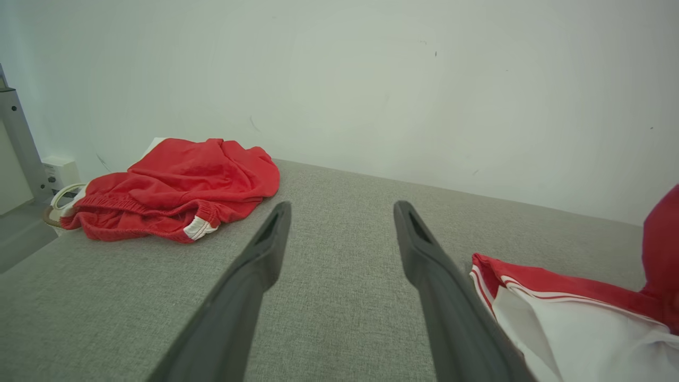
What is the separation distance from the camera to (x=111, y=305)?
7.62 inches

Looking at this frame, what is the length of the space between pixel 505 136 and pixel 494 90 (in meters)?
0.112

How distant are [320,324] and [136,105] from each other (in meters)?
0.731

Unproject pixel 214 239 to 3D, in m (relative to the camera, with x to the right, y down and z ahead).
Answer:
(-0.129, 0.040, 0.263)

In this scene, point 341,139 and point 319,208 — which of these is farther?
point 341,139

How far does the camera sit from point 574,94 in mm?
547

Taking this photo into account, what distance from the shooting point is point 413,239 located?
0.271ft

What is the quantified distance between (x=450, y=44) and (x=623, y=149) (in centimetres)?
50.3

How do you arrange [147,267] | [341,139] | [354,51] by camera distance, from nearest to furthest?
[147,267]
[354,51]
[341,139]

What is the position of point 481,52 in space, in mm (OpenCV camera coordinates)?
(301, -312, 530)

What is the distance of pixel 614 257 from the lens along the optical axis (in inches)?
13.22

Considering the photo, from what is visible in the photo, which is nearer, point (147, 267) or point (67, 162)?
point (147, 267)

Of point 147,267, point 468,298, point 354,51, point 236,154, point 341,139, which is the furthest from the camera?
point 341,139

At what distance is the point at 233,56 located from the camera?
0.567 meters

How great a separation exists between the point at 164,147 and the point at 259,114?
0.270 meters

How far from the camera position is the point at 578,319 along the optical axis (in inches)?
7.83

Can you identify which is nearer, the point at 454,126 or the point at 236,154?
the point at 236,154

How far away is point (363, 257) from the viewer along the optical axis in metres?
0.266

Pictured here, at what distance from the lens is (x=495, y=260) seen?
0.254m

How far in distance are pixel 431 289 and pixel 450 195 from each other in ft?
1.358

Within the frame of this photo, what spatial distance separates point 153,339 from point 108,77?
727 mm

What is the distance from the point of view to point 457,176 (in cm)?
64.4

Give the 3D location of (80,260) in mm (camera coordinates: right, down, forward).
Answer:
(-241, 56, 227)
